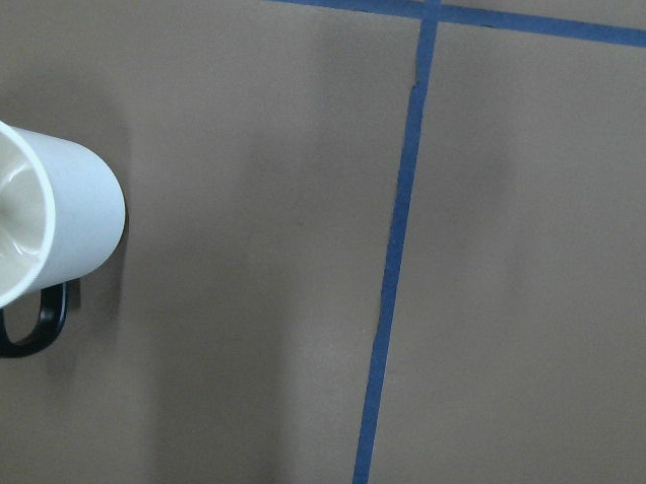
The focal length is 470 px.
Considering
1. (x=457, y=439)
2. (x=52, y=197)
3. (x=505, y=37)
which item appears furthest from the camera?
(x=457, y=439)

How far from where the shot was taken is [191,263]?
11.97 inches

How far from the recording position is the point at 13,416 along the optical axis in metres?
0.318

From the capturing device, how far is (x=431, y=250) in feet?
0.976

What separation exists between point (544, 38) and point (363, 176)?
137mm

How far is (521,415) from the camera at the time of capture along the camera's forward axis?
0.306 m

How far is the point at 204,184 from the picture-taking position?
0.981 ft

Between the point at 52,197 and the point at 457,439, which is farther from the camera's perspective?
the point at 457,439

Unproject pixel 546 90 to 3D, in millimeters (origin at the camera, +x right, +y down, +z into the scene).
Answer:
(137, -92, 286)

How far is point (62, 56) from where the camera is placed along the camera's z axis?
0.294 m

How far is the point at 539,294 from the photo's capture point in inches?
11.73

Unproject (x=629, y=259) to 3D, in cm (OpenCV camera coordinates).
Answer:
(19.2, 1.1, 29.4)

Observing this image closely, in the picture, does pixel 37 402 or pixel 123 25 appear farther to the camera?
pixel 37 402

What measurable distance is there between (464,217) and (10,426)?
1.095 ft

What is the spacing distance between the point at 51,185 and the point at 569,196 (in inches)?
11.45

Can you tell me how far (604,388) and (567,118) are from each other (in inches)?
6.85

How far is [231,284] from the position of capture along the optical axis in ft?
0.998

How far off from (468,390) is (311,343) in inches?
4.20

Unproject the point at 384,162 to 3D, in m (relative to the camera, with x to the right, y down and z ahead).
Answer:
(0.038, -0.050, 0.293)

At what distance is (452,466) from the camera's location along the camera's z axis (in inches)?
12.22

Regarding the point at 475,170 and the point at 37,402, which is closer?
the point at 475,170

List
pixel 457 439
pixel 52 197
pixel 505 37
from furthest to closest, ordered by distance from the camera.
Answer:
pixel 457 439, pixel 505 37, pixel 52 197

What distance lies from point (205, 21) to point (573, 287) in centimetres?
28.3
